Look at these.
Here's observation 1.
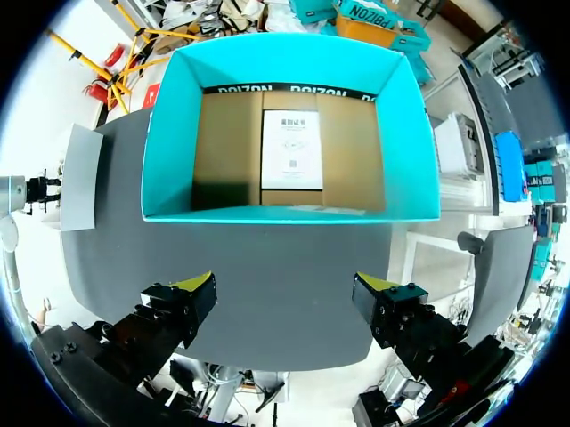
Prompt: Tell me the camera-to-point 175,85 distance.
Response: Maybe 220 mm.

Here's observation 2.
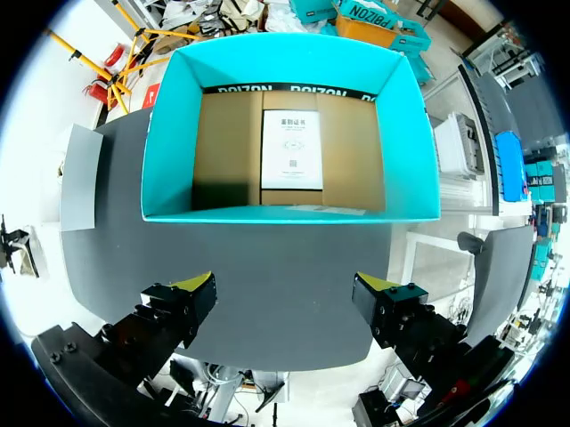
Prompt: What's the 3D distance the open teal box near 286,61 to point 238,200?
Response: The distance is about 275 mm.

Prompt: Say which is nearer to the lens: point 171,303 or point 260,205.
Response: Point 171,303 sits closer.

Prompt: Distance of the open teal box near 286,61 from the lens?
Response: Around 256 mm.

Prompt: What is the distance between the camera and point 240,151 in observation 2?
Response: About 345 mm from the camera.

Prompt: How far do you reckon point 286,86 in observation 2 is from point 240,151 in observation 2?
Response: The distance is about 166 mm.

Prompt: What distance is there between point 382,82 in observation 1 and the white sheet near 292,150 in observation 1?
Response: roughly 241 mm

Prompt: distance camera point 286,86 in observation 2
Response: 325 mm or so.

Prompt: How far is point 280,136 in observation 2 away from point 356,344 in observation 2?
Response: Around 515 mm.

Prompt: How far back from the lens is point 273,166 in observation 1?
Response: 347 mm.

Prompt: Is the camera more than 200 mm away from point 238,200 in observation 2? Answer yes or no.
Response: Yes.

